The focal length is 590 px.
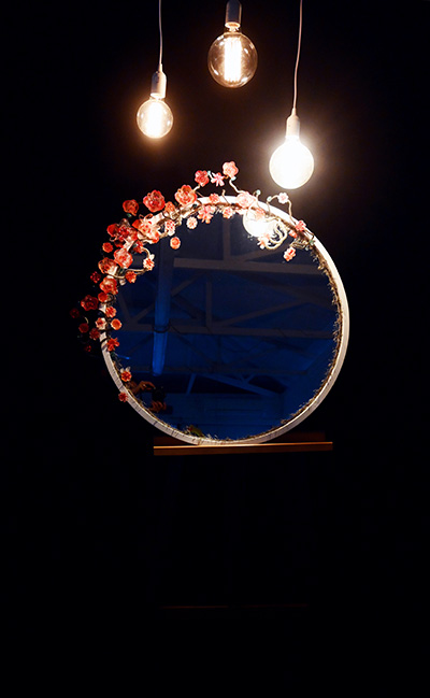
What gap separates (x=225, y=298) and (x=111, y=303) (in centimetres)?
28

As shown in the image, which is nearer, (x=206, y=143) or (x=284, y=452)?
(x=284, y=452)

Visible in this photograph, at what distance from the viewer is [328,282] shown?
1.50 m

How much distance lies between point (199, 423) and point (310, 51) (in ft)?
3.77

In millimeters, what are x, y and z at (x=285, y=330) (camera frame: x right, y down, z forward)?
(176, -46, 1471)

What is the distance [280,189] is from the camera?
165cm

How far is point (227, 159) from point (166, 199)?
0.70 ft

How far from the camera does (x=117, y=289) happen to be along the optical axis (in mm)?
1459

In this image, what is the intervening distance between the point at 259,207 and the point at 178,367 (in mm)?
459

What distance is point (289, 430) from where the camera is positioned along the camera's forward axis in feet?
4.79

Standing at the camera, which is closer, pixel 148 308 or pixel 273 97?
pixel 148 308

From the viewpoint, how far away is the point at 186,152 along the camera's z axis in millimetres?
1656

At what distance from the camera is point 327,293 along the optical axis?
59.1 inches

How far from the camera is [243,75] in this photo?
1442 millimetres

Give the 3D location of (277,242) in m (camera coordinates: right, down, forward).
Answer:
(0.16, -0.27, 1.50)

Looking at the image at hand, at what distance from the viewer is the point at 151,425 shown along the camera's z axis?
150 cm

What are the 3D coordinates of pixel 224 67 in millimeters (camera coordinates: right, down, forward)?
(22, -682, 1427)

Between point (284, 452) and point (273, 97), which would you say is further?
point (273, 97)

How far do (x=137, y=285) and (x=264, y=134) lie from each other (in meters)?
0.61

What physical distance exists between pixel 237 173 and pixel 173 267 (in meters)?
0.37

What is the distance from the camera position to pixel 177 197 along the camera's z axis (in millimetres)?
1471
